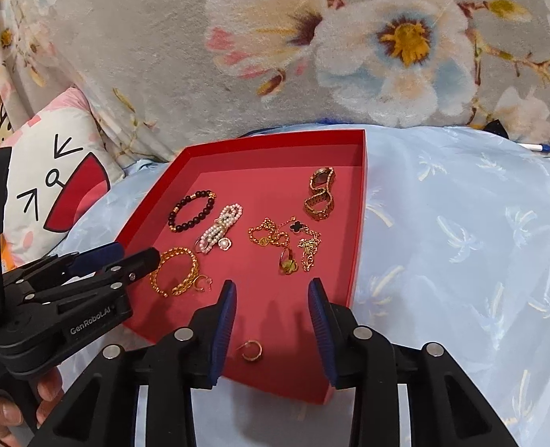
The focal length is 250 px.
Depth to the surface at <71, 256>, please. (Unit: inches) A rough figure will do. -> 6 in
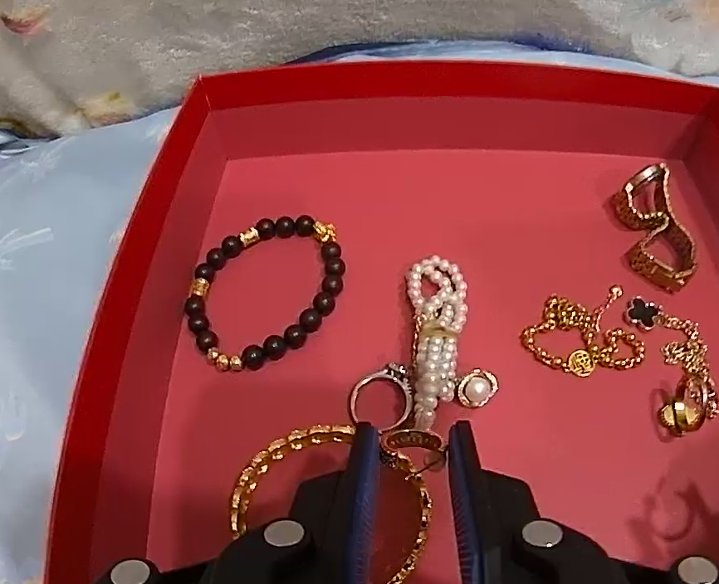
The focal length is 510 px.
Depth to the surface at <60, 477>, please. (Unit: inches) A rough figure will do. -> 4 in
